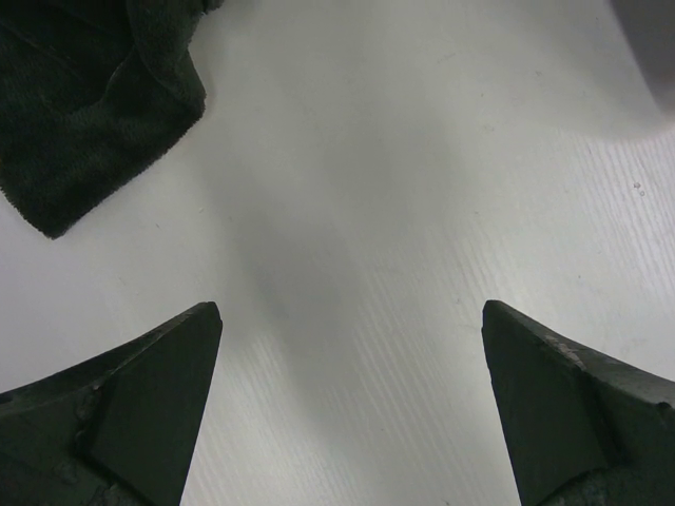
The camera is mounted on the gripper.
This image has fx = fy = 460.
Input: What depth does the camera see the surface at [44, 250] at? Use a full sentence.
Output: Seen from the camera, the surface at [44, 250] lies at a depth of 8.9 in.
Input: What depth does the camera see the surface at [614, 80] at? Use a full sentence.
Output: Seen from the camera, the surface at [614, 80] lies at a depth of 9.4 in.
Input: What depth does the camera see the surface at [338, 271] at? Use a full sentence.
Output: Seen from the camera, the surface at [338, 271] lies at a depth of 9.2 in.
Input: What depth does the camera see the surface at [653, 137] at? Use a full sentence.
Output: Seen from the camera, the surface at [653, 137] lies at a depth of 9.4 in.
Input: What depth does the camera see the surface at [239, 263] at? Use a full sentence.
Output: Seen from the camera, the surface at [239, 263] lies at a depth of 9.1 in.
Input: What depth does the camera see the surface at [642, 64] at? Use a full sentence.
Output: Seen from the camera, the surface at [642, 64] lies at a depth of 9.4 in.
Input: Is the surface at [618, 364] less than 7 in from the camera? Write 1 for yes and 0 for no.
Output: 1
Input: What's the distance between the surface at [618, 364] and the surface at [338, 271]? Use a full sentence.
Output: The distance from the surface at [618, 364] to the surface at [338, 271] is 6.1 in.
